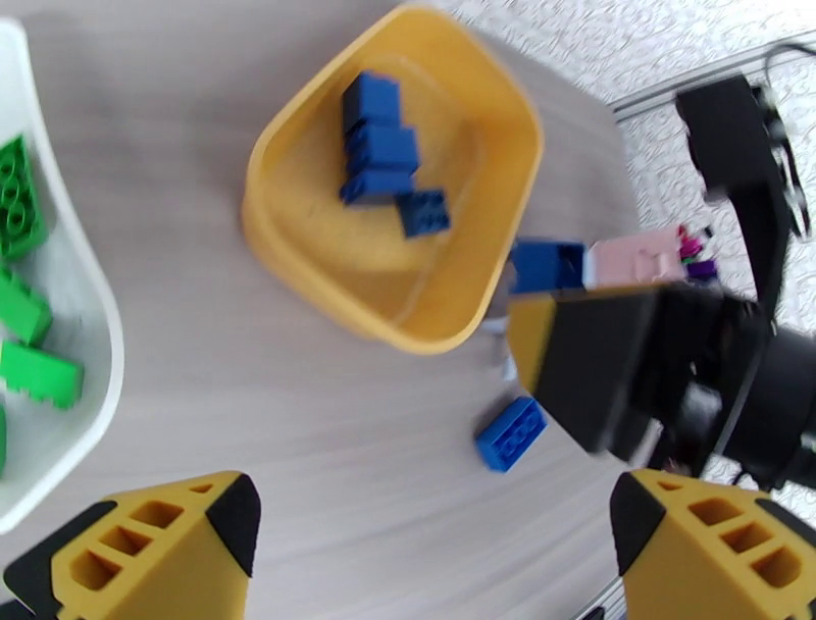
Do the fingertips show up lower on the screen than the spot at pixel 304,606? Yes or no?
no
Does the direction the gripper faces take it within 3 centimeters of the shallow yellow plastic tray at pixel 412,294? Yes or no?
no
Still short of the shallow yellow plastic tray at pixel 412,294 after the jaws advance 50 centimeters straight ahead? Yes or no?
no
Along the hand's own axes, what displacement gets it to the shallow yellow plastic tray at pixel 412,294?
left by 0.7 centimeters, down by 5.4 centimeters and forward by 22.1 centimeters
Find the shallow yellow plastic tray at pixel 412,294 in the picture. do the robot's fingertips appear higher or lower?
lower
